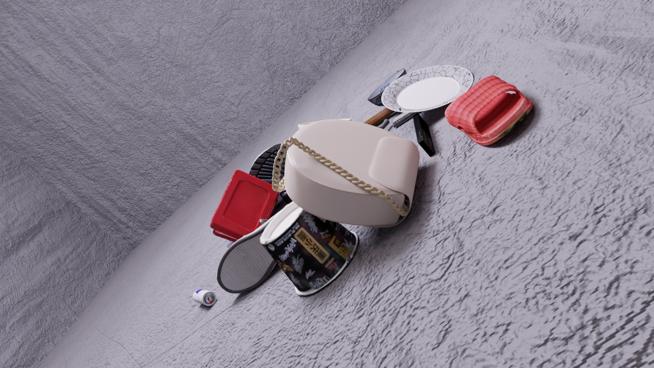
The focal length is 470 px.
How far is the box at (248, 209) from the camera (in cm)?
114.9
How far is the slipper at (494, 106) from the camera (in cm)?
75.1
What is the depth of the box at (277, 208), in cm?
133.4
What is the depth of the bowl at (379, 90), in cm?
111.8
